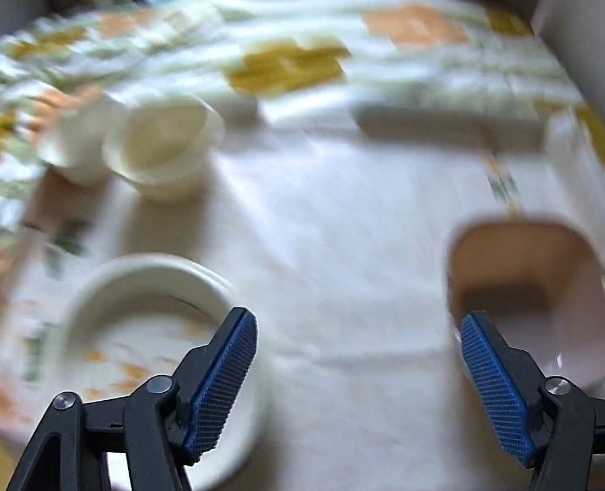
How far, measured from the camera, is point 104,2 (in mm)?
1035

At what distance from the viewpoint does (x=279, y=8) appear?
2.880ft

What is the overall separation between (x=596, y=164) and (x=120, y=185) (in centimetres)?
50.7

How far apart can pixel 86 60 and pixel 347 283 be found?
3.164 ft

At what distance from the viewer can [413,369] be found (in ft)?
0.811

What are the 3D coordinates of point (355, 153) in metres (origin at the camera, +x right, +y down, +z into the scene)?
(0.053, -0.094, 0.358)

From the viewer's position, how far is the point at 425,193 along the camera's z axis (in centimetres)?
33.0

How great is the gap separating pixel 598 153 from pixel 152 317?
84.6 cm

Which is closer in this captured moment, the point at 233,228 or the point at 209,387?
the point at 209,387

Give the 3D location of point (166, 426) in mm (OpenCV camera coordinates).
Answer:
(-33, 42, 71)

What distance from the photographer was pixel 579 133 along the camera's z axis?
0.961 ft

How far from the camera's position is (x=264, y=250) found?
30.6cm

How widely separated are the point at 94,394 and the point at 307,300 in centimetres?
19.0

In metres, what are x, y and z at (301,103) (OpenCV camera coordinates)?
(-0.008, -0.276, 0.664)

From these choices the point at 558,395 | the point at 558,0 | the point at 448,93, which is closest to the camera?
the point at 558,395

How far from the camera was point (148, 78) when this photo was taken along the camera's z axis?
0.755 metres

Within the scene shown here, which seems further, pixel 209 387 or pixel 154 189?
pixel 154 189

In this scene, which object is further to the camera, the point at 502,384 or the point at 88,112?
the point at 88,112

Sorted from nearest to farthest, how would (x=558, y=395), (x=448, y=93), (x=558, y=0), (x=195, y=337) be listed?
(x=558, y=395) → (x=195, y=337) → (x=448, y=93) → (x=558, y=0)

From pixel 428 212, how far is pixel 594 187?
0.604 feet

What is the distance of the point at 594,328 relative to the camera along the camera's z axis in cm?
20.5

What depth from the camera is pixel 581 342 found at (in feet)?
0.709

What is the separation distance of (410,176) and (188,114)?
234mm
